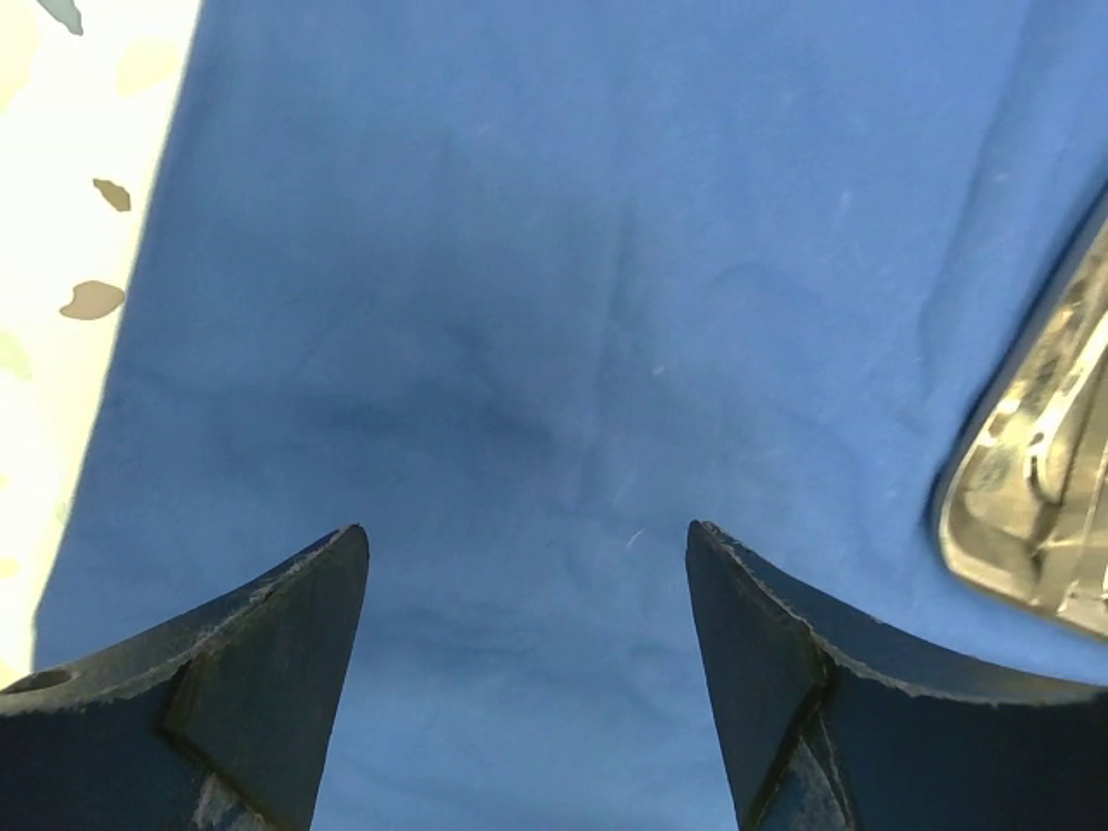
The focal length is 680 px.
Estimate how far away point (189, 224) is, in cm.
15.5
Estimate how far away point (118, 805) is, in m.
0.063
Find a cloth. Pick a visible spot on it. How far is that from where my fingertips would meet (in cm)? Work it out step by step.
Where the fingertips would meet: at (527, 532), depth ≈ 14.8 cm
Cloth: at (516, 286), depth ≈ 17.4 cm
Forward = object depth - fingertip depth = 17.4 - 14.8 = 2.6 cm
Right of the fingertips ≈ -0.4 cm
Down from the fingertips ≈ -5.9 cm
Straight-line distance = √(forward² + right² + down²) = √(2.6² + (-0.4)² + (-5.9)²) = 6.5 cm
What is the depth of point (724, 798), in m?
0.240
